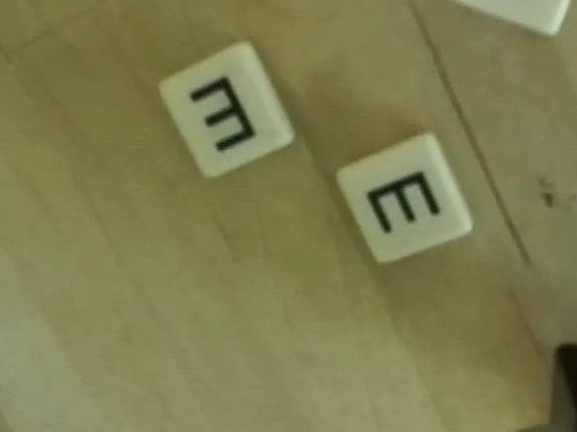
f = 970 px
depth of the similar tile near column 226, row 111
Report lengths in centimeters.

17.4

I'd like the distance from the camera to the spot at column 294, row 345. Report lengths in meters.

0.189

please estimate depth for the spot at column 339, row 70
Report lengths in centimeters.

16.9

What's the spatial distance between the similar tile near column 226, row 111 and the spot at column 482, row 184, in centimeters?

4.6

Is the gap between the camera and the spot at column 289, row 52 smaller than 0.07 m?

no

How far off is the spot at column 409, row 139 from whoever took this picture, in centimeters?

16.7

